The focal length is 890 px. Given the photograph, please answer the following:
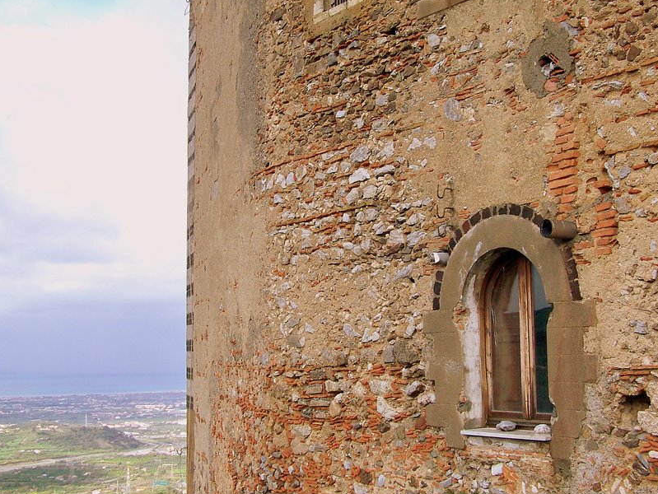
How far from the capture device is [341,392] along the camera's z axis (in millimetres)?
7973

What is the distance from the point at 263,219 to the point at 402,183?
201cm

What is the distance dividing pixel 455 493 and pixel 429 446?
44 cm

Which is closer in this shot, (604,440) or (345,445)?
(604,440)

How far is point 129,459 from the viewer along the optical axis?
3575cm

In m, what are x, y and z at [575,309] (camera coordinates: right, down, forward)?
(1.73, 0.44, 6.24)

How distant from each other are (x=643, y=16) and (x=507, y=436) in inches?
124

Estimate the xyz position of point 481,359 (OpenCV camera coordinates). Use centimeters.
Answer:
(120, 89, 705)

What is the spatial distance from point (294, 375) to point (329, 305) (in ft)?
2.62

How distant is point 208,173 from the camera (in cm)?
1201

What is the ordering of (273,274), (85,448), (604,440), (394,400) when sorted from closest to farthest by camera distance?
(604,440) < (394,400) < (273,274) < (85,448)

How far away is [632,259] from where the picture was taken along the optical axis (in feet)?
19.7

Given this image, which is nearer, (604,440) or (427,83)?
(604,440)

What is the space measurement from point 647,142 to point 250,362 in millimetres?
4909

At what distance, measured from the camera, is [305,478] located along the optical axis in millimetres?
8219

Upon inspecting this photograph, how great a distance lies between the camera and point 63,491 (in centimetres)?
2669

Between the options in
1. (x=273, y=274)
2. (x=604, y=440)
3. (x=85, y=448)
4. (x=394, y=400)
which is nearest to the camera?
(x=604, y=440)

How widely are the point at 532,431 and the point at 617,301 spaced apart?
121cm

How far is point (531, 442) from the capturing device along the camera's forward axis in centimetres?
643

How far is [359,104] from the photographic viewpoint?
807 centimetres

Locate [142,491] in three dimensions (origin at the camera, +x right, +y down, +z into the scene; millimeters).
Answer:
(-4435, 5818, 21467)

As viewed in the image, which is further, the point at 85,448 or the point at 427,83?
the point at 85,448

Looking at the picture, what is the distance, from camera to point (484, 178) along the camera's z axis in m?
6.98
